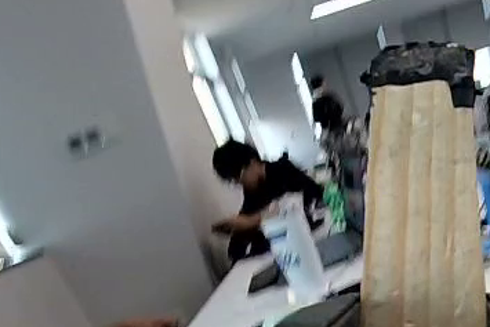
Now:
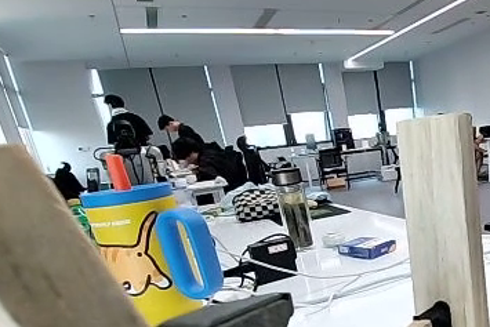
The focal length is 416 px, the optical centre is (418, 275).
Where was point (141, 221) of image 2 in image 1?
hidden
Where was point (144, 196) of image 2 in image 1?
hidden
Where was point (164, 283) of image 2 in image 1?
hidden
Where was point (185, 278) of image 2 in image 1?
hidden
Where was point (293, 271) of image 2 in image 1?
out of view
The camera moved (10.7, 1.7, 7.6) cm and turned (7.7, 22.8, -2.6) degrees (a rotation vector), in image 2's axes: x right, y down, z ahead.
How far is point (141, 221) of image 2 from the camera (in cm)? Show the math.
In image 1: hidden, so can't triangulate
Depth by eye ≈ 43.0 cm
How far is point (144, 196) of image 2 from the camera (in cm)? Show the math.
In image 1: hidden, so can't triangulate
Depth by eye ≈ 42.9 cm
